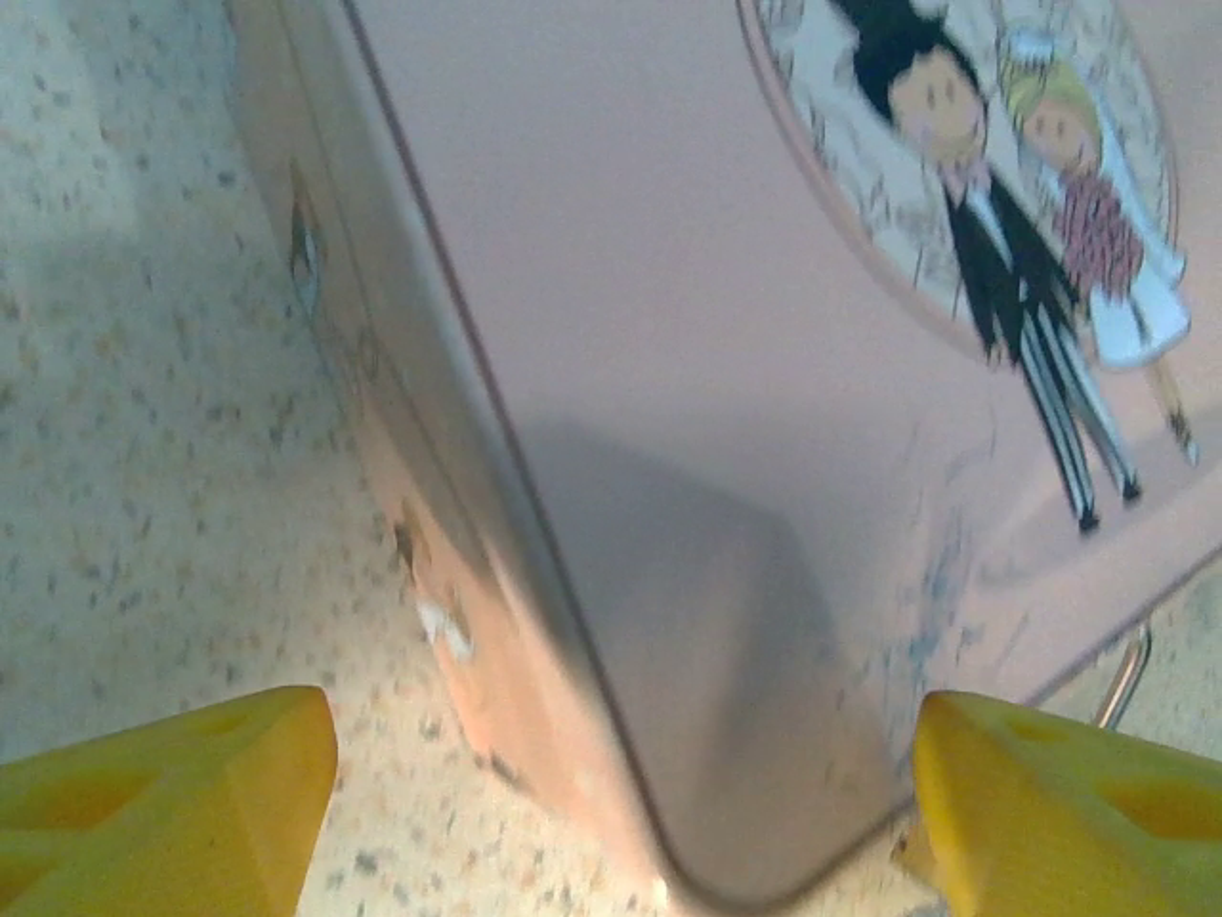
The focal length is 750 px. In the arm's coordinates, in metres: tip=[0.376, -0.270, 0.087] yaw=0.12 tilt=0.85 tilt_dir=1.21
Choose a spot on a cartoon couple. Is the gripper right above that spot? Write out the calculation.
Cartoon couple: pixel (1114, 277)
Spot straight below the gripper: (621, 730)
Offset right in the picture ≈ 0.099 m
Offset up in the picture ≈ 0.080 m
Picture right, in the arm's axes = (cos(yaw), sin(yaw)) = (cos(0.12), sin(0.12)) = (0.993, 0.120)
Picture up, in the arm's axes = (-sin(yaw), cos(yaw)) = (-0.120, 0.993)
Move = offset right × picture right + offset up × picture up = 0.099 × (0.993, 0.120) + 0.080 × (-0.120, 0.993) = (0.089, 0.091) m
New position = tip + move = (0.376, -0.270) + (0.089, 0.091) = (0.465, -0.179) m
Distance to move = √(0.089² + 0.091²) = 0.127 m
Lined up (within 0.02 m)? 0.127 ≥ 0.02, so no
